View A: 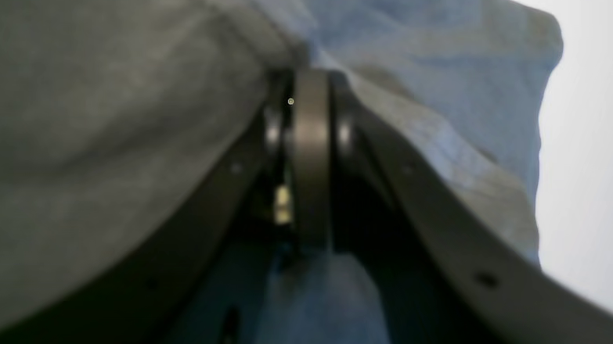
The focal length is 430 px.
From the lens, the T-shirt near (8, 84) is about 9.3 cm away.
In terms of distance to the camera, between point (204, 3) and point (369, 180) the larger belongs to point (204, 3).
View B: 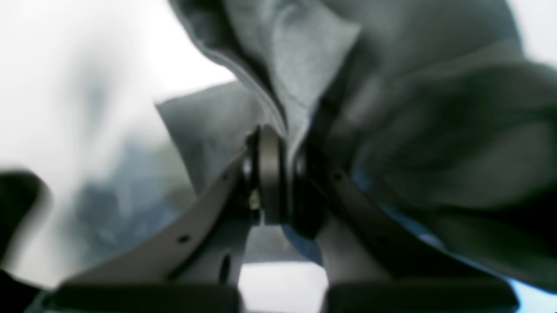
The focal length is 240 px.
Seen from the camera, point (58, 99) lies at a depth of 20.0 cm.
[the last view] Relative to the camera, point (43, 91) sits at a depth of 19.8 cm.
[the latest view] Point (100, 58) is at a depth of 18.5 cm.
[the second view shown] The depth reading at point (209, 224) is 6.4 cm.
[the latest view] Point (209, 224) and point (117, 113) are 18.6 cm apart.
